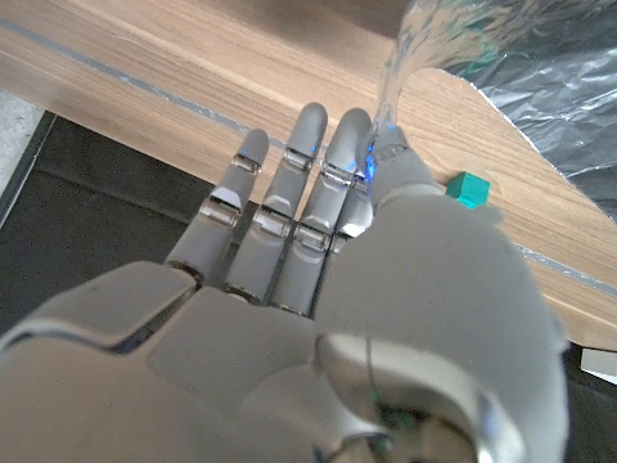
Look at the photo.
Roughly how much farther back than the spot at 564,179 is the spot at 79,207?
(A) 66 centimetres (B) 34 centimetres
(B) 34 centimetres
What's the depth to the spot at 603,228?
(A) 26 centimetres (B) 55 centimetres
(A) 26 centimetres
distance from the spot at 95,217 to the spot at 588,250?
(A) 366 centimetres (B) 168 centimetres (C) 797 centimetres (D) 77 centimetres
(D) 77 centimetres
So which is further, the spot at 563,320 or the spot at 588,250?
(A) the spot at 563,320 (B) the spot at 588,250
(A) the spot at 563,320
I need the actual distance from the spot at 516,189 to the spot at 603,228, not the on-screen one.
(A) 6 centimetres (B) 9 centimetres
(B) 9 centimetres
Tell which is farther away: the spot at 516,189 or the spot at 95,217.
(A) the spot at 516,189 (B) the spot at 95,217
(B) the spot at 95,217
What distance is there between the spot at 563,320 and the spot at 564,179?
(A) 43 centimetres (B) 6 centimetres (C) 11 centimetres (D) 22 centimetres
(A) 43 centimetres
